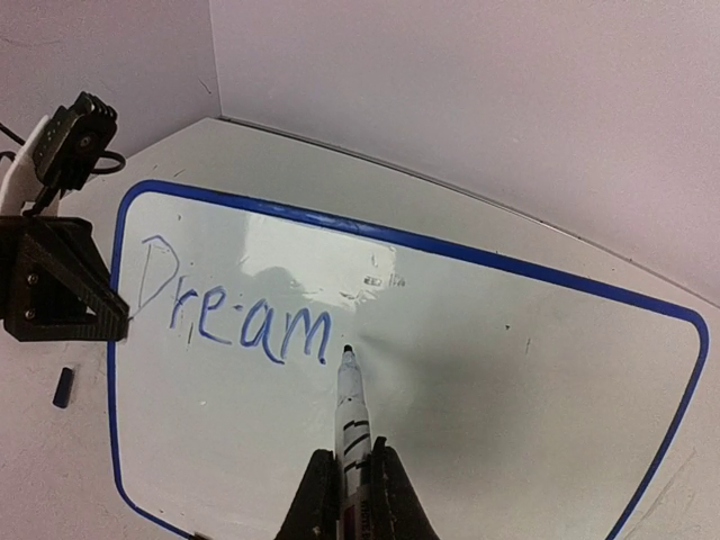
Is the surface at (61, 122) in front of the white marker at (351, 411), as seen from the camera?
nope

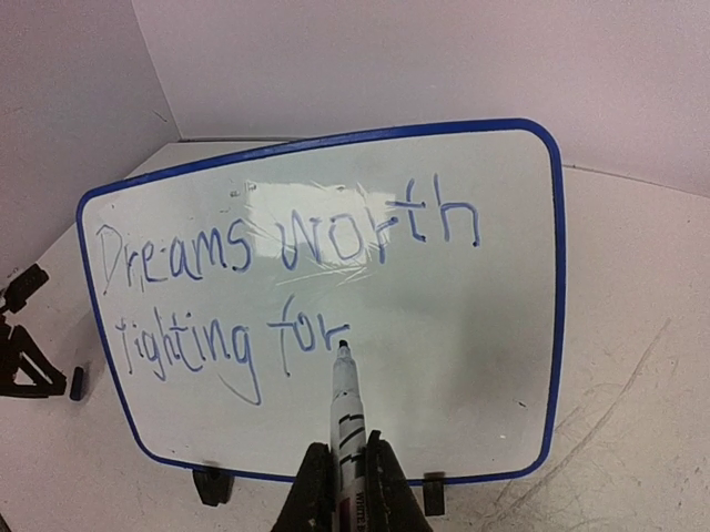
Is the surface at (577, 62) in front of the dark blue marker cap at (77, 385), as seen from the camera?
nope

